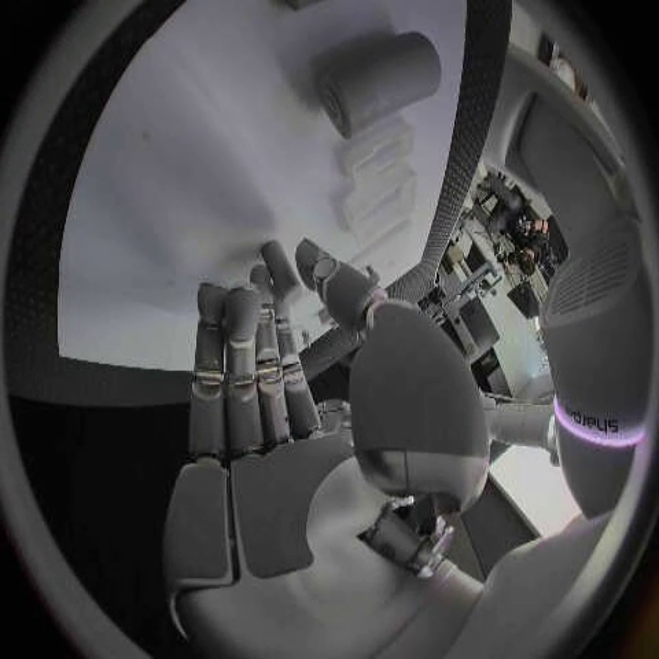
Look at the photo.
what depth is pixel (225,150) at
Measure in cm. 7
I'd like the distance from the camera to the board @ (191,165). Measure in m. 0.06
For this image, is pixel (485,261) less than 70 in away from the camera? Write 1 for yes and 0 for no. 1
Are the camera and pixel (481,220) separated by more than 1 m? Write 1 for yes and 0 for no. 1
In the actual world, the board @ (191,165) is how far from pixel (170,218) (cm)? 3
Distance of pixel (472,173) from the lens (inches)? 7
